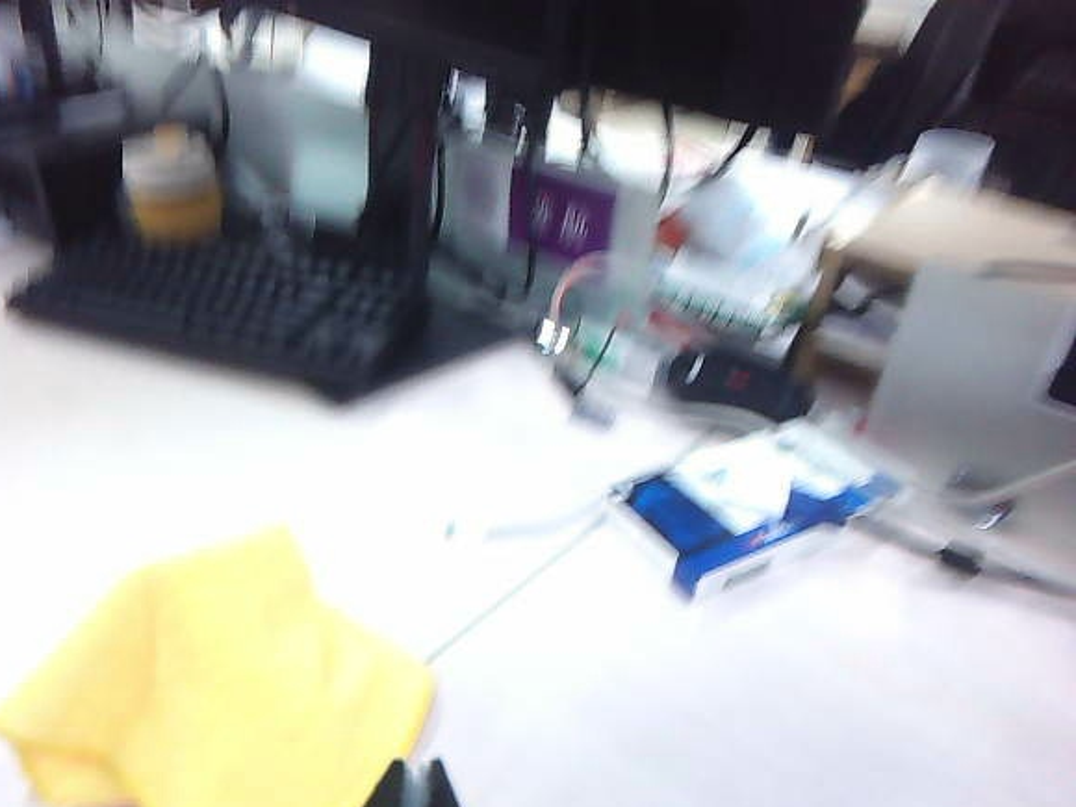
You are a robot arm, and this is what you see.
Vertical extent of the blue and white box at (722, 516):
1 inch
